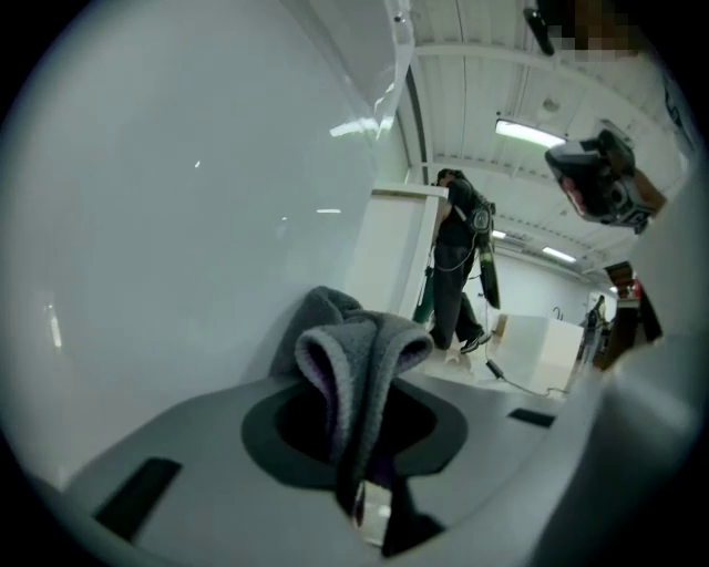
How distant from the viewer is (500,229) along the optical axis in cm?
336.2

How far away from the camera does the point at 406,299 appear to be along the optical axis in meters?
0.64

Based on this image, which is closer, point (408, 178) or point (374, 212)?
point (374, 212)

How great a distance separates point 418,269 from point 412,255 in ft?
0.25

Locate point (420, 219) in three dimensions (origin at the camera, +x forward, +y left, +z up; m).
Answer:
(0.682, -0.298, 0.280)

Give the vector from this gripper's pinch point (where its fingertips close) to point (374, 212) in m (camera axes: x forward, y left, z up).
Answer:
(0.656, -0.098, 0.398)

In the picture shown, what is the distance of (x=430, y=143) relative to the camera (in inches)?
79.41

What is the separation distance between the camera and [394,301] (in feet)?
2.25

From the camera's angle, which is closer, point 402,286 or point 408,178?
point 402,286

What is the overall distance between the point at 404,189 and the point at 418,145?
7.817ft

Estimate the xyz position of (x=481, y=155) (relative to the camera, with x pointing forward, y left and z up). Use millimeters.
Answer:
(1958, -2143, 2136)

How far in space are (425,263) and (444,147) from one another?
2.96 metres

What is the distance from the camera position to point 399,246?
27.79 inches

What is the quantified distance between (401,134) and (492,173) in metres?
1.70

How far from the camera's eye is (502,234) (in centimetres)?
339.7

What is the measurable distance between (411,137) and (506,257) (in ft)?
14.93

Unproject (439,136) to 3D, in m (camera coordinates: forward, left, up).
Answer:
(1.973, -1.378, 2.345)

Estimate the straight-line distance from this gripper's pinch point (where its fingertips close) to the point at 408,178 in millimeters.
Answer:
3224

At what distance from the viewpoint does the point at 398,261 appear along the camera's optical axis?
2.297 ft

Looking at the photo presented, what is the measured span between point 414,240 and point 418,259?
96 mm

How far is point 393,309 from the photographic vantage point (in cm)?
68.3

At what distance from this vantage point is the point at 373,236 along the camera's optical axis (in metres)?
0.76
